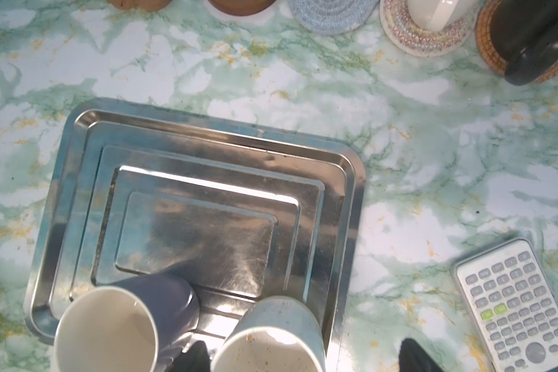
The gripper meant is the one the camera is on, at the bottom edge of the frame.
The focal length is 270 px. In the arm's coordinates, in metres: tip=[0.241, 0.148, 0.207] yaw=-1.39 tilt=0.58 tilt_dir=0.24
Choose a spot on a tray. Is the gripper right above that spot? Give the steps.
Tray: at (214, 216)
Going straight down, the gripper lands at: (304, 275)
Gap right in the image ≈ -0.101 m
Gap up in the image ≈ 0.059 m
Image right, in the arm's axes = (cos(yaw), sin(yaw)) = (cos(-1.39), sin(-1.39)) = (0.180, -0.984)
Image up, in the arm's axes = (-sin(yaw), cos(yaw)) = (0.984, 0.180)
Move = gap right · image right + gap up · image up = -0.101 · (0.180, -0.984) + 0.059 · (0.984, 0.180) = (0.040, 0.110) m
New position = tip + move = (0.241, 0.148) + (0.040, 0.110) = (0.281, 0.258) m
Distance to move = √(0.040² + 0.110²) = 0.117 m
Lined up (within 0.02 m)? 0.117 ≥ 0.02, so no
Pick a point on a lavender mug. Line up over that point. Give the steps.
Lavender mug: at (169, 304)
Going straight down, the gripper lands at: (304, 275)
Gap right in the image ≈ -0.121 m
Gap up in the image ≈ -0.018 m
Image right, in the arm's axes = (cos(yaw), sin(yaw)) = (cos(-1.39), sin(-1.39)) = (0.180, -0.984)
Image up, in the arm's axes = (-sin(yaw), cos(yaw)) = (0.984, 0.180)
Move = gap right · image right + gap up · image up = -0.121 · (0.180, -0.984) + (-0.018) · (0.984, 0.180) = (-0.039, 0.116) m
New position = tip + move = (0.241, 0.148) + (-0.039, 0.116) = (0.202, 0.264) m
Distance to move = √((-0.039)² + 0.116²) = 0.122 m
Already lined up (within 0.02 m)? 0.122 ≥ 0.02, so no
